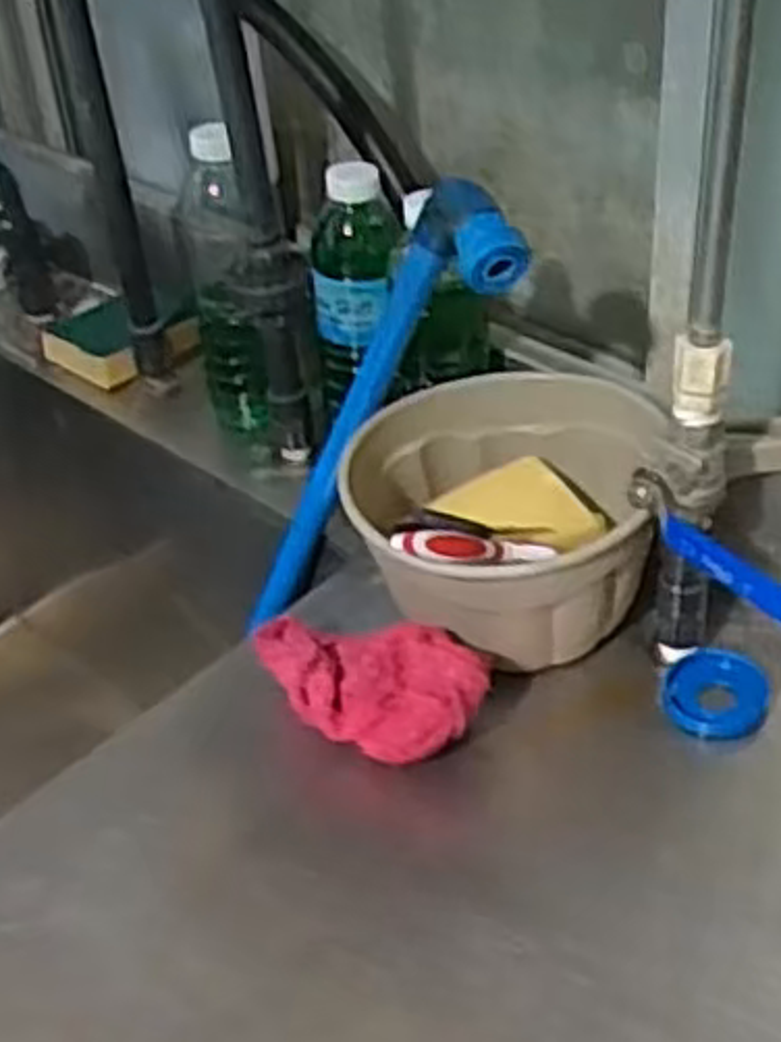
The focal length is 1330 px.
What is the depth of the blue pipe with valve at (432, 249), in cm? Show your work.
Edge pixels: (478, 185), (256, 629)
Real span ≈ 28.4 cm
Span in pixels = sqrt((478 - 256)^2 + (629 - 185)^2) = 496 px
Distance = focal length * real span / span in pixels = 1330 * 28.4 / 496 = 76.2 cm
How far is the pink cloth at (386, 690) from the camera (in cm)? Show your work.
Edge pixels: (258, 657), (491, 669)
Real span ≈ 12.3 cm
Span in pixels = sqrt((491 - 258)^2 + (669 - 657)^2) = 233 px
Distance = focal length * real span / span in pixels = 1330 * 12.3 / 233 = 70.2 cm
